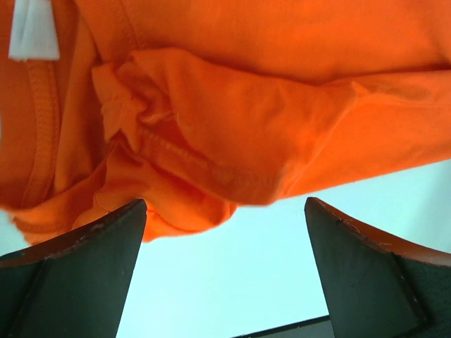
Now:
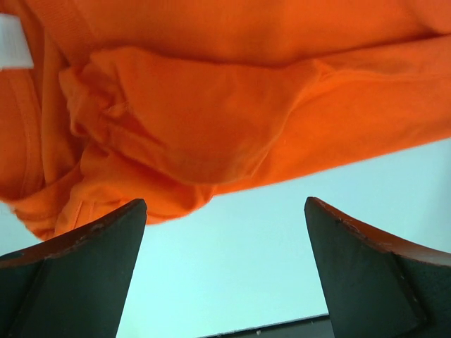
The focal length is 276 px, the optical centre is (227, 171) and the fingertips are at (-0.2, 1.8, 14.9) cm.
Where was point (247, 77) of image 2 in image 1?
[294, 94]
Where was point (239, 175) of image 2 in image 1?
[280, 195]
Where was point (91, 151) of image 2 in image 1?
[117, 159]
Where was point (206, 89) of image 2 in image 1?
[255, 102]
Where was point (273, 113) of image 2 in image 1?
[317, 132]
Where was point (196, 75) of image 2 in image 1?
[246, 87]
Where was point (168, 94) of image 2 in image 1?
[218, 105]
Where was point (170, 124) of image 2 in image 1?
[217, 137]
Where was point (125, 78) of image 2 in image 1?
[173, 83]
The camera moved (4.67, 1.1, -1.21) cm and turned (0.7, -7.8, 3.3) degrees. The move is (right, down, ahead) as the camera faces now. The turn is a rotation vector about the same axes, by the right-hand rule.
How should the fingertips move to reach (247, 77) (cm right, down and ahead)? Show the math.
Same point in image 1: (294, 94)
Lens distortion: small
Without the rotation = (294, 94) rotated by (-0.7, 7.8, -3.3) degrees = (330, 89)
Parallax in x = 330 - 247 = 83 px
Pixels from centre = 330 - 227 = 103 px
Depth = (focal length * move right - pixels from centre * move ahead) / parallax = (276 * 4.67 - 103 * (-1.21)) / 83 = (1288.92 - (-124.63)) / 83 = 1413.55 / 83 = 17.0 cm
Right of the camera = (x - centre x) * depth / focal length = (247 - 227) * 17.0 / 276 = 1.2 cm
Down from the camera = (y - centre y) * depth / focal length = (77 - 171) * 17.0 / 276 = -5.8 cm
Offset = (right, down, depth) - fingertips = (1.2, -5.8, 17.0) - (-0.2, 1.8, 14.9) = (1.4, -7.6, 2.1) cm
Would the fingertips close on that exact spot? no
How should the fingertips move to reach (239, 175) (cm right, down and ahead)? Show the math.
Same point in image 1: (280, 195)
Lens distortion: small
Without the rotation = (280, 195) rotated by (-0.7, 7.8, -3.3) degrees = (322, 195)
Parallax in x = 322 - 239 = 83 px
Pixels from centre = 322 - 227 = 95 px
Depth = (focal length * move right - pixels from centre * move ahead) / parallax = (276 * 4.67 - 95 * (-1.21)) / 83 = (1288.92 - (-114.95)) / 83 = 1403.87 / 83 = 16.9 cm
Right of the camera = (x - centre x) * depth / focal length = (239 - 227) * 16.9 / 276 = 0.7 cm
Down from the camera = (y - centre y) * depth / focal length = (175 - 171) * 16.9 / 276 = 0.2 cm
Offset = (right, down, depth) - fingertips = (0.7, 0.2, 16.9) - (-0.2, 1.8, 14.9) = (0.9, -1.6, 2.0) cm
Would the fingertips close on that exact spot? no
